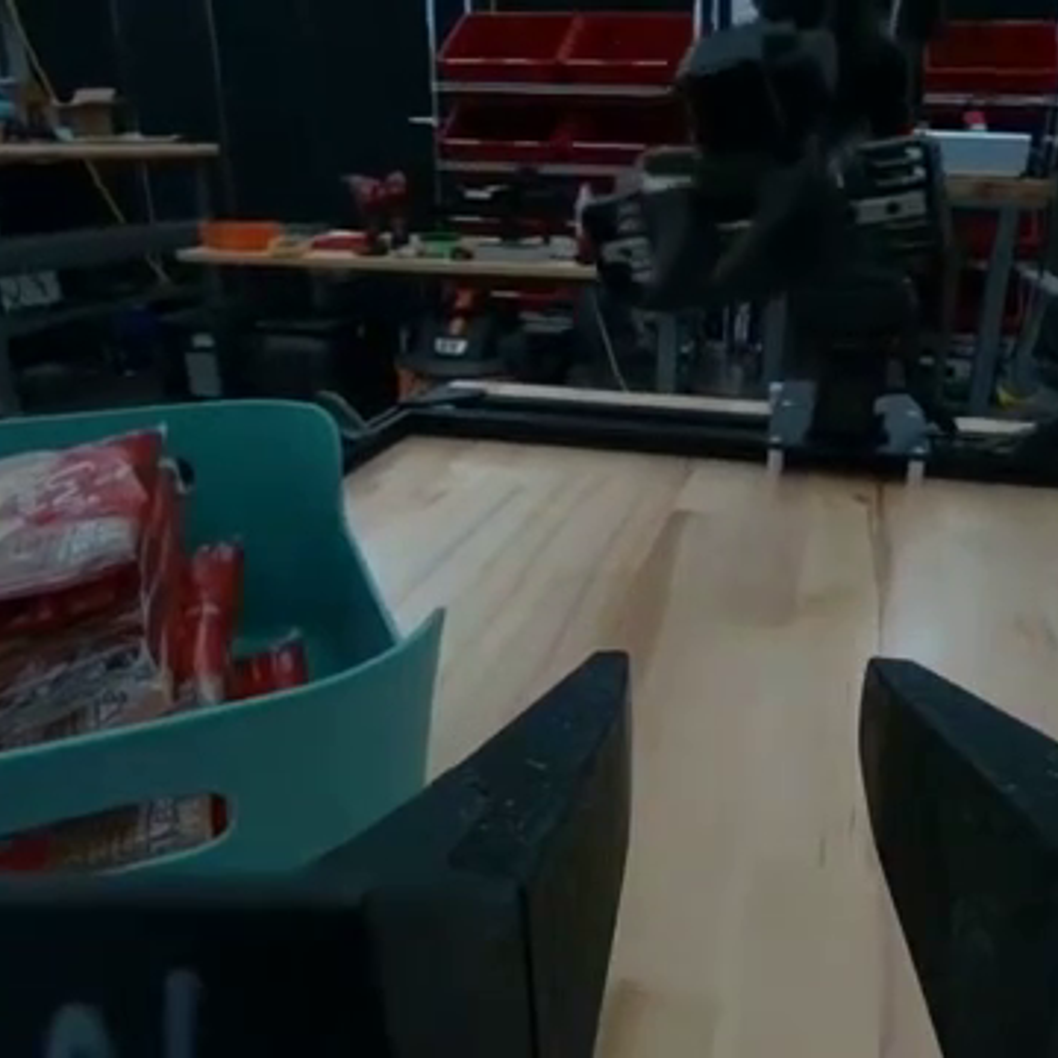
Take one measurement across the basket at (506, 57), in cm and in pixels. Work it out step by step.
Real size ≈ 45.1 cm
Edges: (442, 47), (562, 47)
Apparent size = 562 - 442 = 120 px
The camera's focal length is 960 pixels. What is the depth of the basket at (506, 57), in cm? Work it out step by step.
Distance from the camera = focal length × real size / apparent size = 960 × 45.1 / 120 = 360.8 cm
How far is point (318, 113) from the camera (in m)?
3.607
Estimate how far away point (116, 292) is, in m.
3.528
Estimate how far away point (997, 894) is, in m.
0.072
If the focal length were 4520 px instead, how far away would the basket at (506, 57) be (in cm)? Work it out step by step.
Distance from the camera = focal length × real size / apparent size = 4520 × 45.1 / 120 = 1698.8 cm
